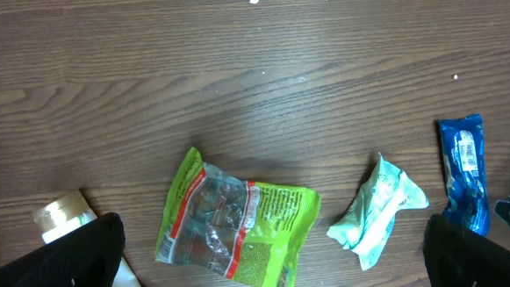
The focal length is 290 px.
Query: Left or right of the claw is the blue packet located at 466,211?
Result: right
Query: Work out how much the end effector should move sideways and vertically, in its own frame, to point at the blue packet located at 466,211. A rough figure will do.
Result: right by 9 in, then down by 7 in
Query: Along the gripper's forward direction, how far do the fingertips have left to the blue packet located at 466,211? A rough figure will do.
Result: roughly 8 in
